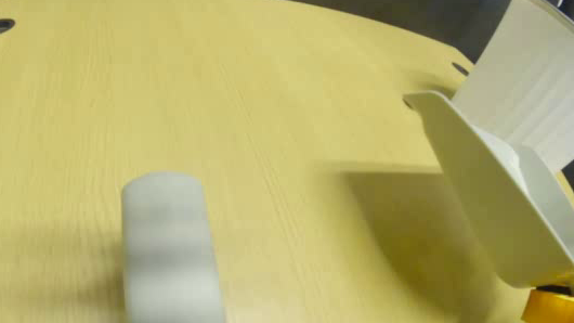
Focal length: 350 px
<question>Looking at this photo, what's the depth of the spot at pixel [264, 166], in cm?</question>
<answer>I'd say 28.8 cm.</answer>
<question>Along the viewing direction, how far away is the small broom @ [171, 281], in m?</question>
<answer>0.112 m from the camera.</answer>
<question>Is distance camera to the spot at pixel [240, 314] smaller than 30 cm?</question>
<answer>Yes.</answer>
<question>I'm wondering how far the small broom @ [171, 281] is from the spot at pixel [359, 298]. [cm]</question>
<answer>About 17.4 cm apart.</answer>
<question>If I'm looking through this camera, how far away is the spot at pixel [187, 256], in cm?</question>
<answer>About 12.2 cm from the camera.</answer>
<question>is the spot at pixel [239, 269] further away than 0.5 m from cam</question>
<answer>No.</answer>
